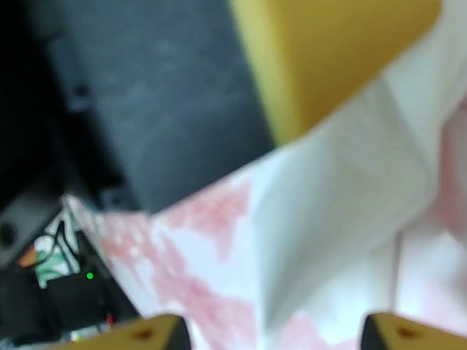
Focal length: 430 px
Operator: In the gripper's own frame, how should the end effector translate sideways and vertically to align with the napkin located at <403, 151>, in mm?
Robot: 29 millimetres to the right, then 32 millimetres up.
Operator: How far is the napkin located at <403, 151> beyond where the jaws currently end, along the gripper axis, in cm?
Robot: Roughly 3.1 centimetres.
